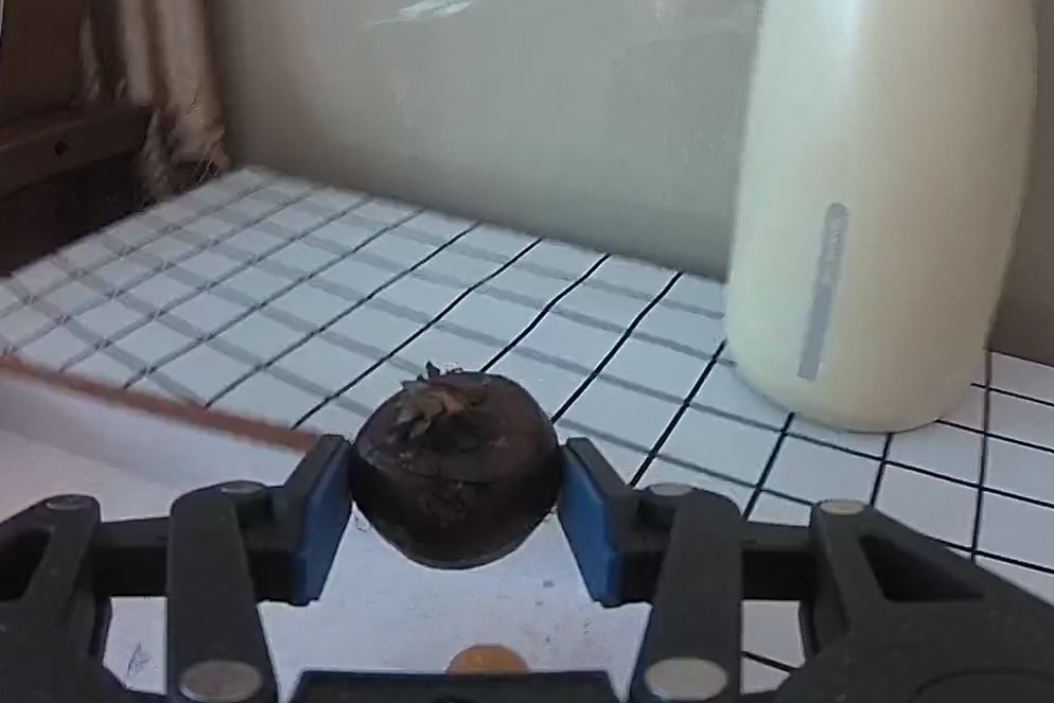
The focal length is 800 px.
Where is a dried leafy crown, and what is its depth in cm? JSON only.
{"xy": [440, 407], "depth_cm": 14.0}
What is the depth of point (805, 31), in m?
0.28
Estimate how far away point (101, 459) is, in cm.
31.4
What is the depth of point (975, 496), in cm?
27.3
